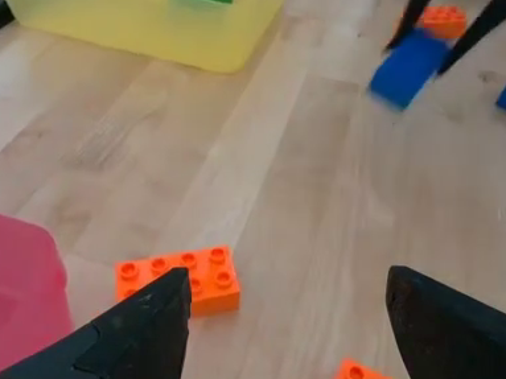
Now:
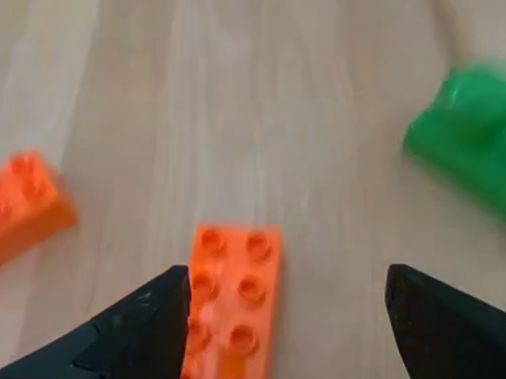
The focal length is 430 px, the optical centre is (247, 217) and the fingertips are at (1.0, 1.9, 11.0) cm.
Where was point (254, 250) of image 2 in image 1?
out of view
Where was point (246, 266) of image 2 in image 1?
out of view
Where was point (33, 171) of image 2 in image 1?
[224, 262]
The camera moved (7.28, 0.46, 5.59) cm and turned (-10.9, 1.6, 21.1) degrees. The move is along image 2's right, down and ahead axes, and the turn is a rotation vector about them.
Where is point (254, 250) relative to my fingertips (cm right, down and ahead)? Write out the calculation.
In image 1: out of view, so can't triangulate
Depth: about 14.9 cm
Right of the camera = (x - centre x) * depth / focal length = (254 - 247) * 14.9 / 430 = 0.2 cm
Down from the camera = (y - centre y) * depth / focal length = (250 - 217) * 14.9 / 430 = 1.1 cm
From the fingertips = (right, down, depth) - fingertips = (0.2, 1.1, 14.9) - (1.0, 1.9, 11.0) = (-0.8, -0.8, 3.9) cm
Would the fingertips close on that exact spot? no
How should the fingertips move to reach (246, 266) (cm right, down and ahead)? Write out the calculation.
In image 1: out of view, so can't triangulate
Depth: about 14.7 cm
Right of the camera = (x - centre x) * depth / focal length = (246 - 247) * 14.7 / 430 = 0.0 cm
Down from the camera = (y - centre y) * depth / focal length = (266 - 217) * 14.7 / 430 = 1.7 cm
From the fingertips = (right, down, depth) - fingertips = (0.0, 1.7, 14.7) - (1.0, 1.9, 11.0) = (-1.0, -0.2, 3.7) cm
Would the fingertips close on that exact spot? no
